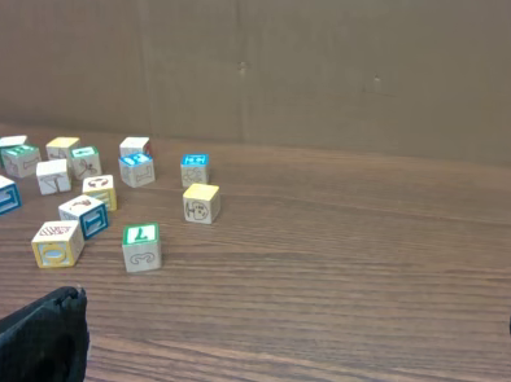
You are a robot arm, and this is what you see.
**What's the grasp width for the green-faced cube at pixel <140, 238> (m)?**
0.031 m

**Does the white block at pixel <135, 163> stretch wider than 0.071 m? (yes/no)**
no

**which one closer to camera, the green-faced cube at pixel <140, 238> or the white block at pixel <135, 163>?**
the green-faced cube

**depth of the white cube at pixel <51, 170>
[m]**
0.479 m

